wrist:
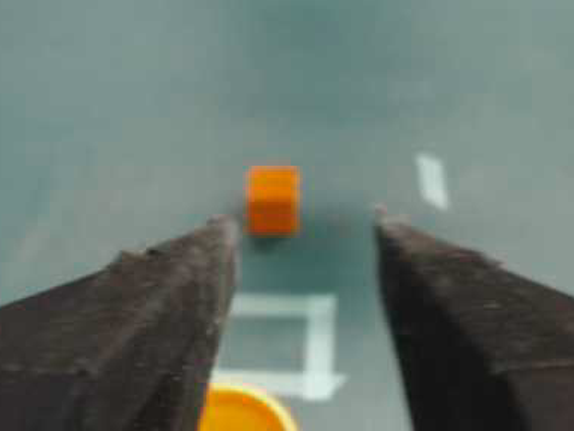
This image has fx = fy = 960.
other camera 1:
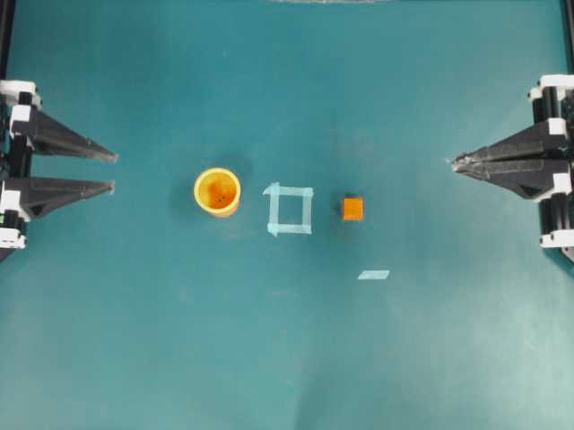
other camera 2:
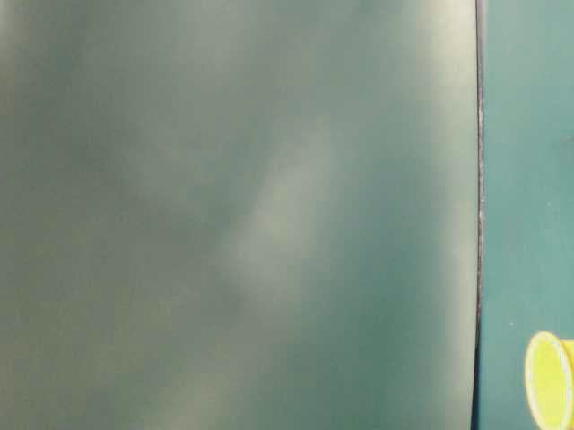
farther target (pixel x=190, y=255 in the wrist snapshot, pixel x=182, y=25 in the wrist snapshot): Pixel x=182, y=25 in the wrist snapshot
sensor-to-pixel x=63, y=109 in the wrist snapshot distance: 24.1 inches
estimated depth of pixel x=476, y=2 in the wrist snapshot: 28.4 inches
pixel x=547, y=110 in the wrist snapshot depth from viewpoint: 24.0 inches
